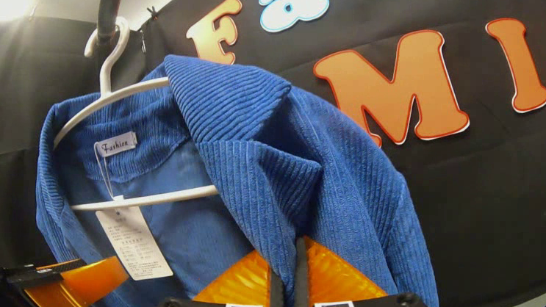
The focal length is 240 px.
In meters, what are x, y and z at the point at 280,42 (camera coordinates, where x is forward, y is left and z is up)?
(0.695, -0.021, 0.413)

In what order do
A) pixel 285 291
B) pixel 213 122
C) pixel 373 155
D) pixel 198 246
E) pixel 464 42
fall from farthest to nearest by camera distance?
pixel 464 42
pixel 198 246
pixel 373 155
pixel 213 122
pixel 285 291

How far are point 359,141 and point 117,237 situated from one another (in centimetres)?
25.2

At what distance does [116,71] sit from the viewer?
1.000m

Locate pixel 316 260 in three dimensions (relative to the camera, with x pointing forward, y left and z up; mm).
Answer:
(117, -23, -67)

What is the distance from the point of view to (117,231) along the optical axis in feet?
0.639

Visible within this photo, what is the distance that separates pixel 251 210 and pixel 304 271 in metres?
0.045

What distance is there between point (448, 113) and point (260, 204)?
635 millimetres

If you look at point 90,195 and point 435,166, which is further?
point 435,166

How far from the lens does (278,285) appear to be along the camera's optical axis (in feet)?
0.312

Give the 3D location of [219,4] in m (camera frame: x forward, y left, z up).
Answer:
(0.793, 0.238, 0.710)

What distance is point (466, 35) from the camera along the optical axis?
1.360 feet

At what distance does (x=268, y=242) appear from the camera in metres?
0.112

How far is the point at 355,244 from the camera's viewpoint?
13.5 centimetres

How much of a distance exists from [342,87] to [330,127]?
0.533 m

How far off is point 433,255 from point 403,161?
0.400m

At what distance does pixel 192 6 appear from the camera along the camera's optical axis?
846mm

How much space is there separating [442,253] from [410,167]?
0.374 metres

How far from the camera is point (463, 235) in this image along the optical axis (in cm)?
52.8

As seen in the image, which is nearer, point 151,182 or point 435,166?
point 151,182

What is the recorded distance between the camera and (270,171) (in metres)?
0.129

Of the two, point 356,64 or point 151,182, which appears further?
point 356,64

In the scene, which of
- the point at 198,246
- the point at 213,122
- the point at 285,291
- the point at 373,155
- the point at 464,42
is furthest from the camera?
the point at 464,42
